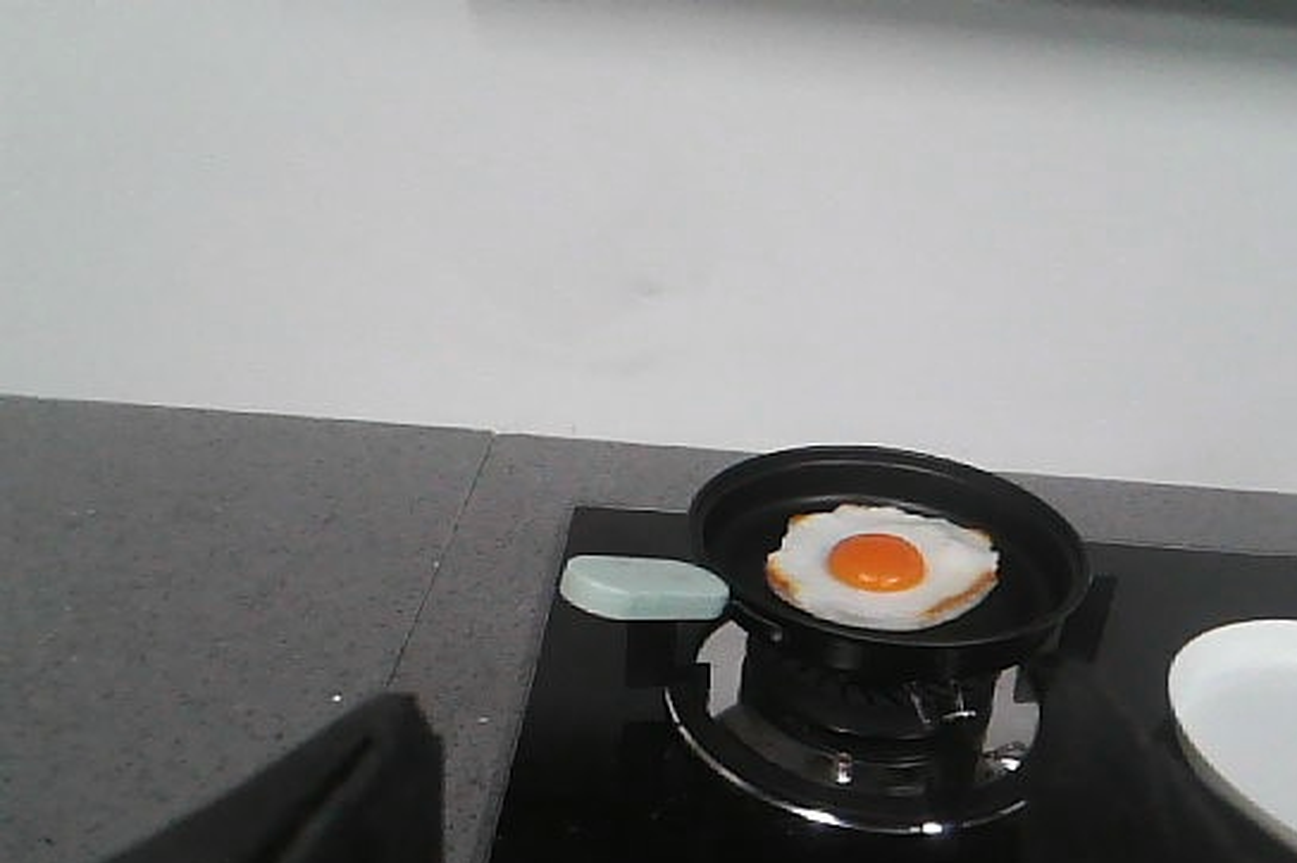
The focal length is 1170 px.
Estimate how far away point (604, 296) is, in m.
0.712
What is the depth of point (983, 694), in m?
0.470
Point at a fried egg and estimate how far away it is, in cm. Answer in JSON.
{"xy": [861, 566], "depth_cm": 48.0}
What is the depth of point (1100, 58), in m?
0.655
